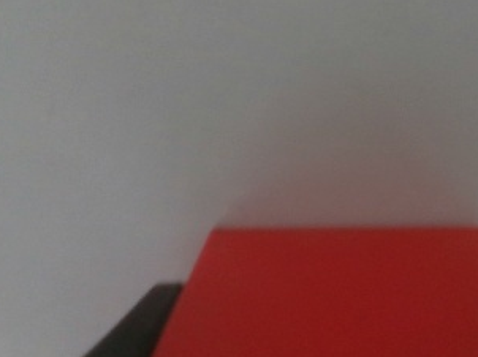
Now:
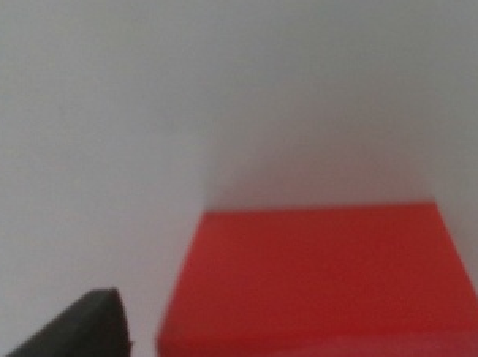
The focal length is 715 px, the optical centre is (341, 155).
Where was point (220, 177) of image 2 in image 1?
[235, 191]
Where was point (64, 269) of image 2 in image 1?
[47, 295]
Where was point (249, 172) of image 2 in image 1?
[269, 186]
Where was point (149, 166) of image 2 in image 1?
[151, 177]
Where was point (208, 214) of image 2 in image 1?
[217, 231]
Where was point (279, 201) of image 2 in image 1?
[303, 221]
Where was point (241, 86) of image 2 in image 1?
[263, 84]
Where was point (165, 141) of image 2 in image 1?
[171, 147]
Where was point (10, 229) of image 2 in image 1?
out of view
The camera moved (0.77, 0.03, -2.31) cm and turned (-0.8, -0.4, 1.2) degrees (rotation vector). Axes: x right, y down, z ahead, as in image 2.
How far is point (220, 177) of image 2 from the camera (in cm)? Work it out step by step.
In image 1: (235, 191)
Lens distortion: small
Corrected for the turn = (235, 191) rotated by (0.8, 0.4, -1.2) degrees = (241, 183)
Shift in x = 241 - 220 = 21 px
Pixels from centre = 241 - 341 = -100 px
Depth = (focal length * move right - pixels from centre * move ahead) / shift = (715 * 0.77 - (-100) * (-2.31)) / 21 = (550.55 - 231) / 21 = 319.55 / 21 = 15.2 cm
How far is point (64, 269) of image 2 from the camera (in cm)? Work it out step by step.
In image 1: (47, 295)
Lens distortion: small
Corrected for the turn = (47, 295) rotated by (0.8, 0.4, -1.2) degrees = (56, 290)
Shift in y = 290 - 269 = 21 px
Pixels from centre = 290 - 155 = 135 px
Depth = (focal length * move down - pixels from centre * move ahead) / shift = (715 * 0.03 - 135 * (-2.31)) / 21 = (21.45 - (-311.85)) / 21 = 333.3 / 21 = 15.9 cm
